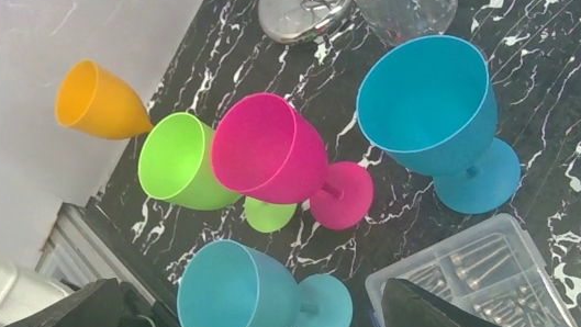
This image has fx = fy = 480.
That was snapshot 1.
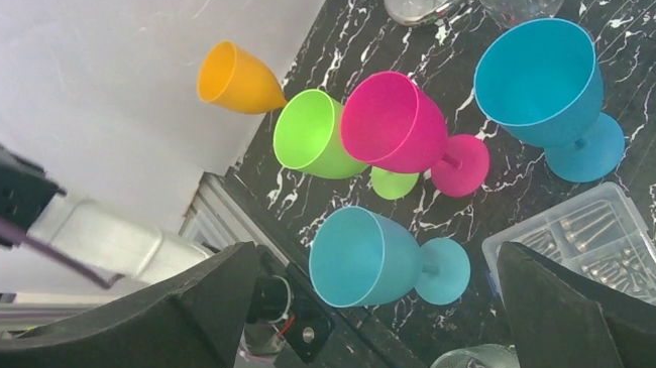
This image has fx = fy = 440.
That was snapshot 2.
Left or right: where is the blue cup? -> right
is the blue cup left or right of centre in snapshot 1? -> right
